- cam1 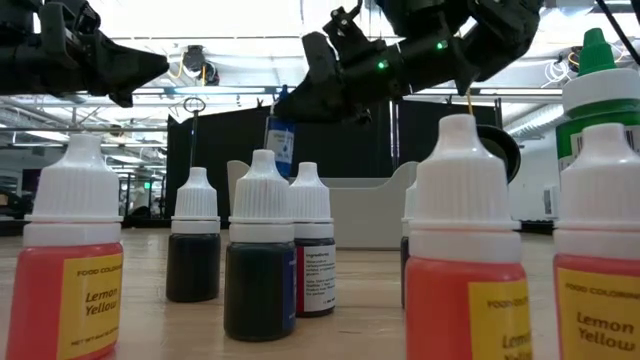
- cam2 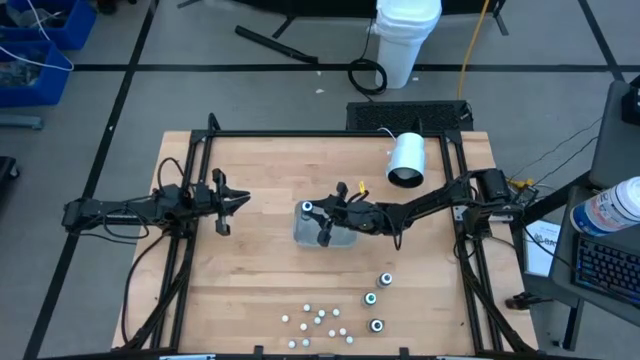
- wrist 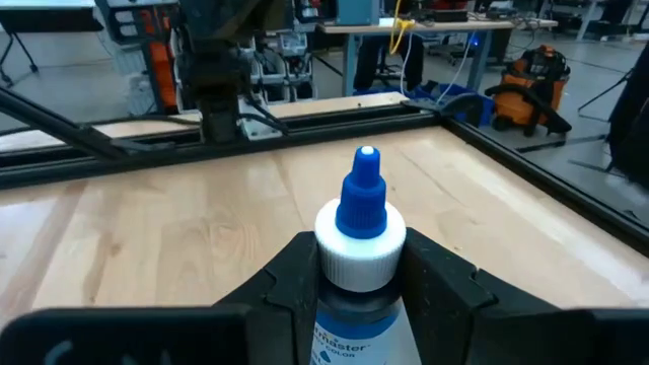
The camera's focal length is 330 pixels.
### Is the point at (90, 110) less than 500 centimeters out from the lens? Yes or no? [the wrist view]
yes

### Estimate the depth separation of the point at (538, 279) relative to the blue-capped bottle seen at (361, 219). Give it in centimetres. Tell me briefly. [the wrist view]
20 centimeters behind.

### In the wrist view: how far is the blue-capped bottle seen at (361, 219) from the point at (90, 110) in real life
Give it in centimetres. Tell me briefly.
roughly 317 centimeters

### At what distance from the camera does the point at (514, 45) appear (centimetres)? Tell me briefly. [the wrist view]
Roughly 372 centimeters.

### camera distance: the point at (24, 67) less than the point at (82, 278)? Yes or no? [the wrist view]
no

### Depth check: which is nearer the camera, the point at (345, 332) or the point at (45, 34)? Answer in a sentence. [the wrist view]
The point at (345, 332) is in front.

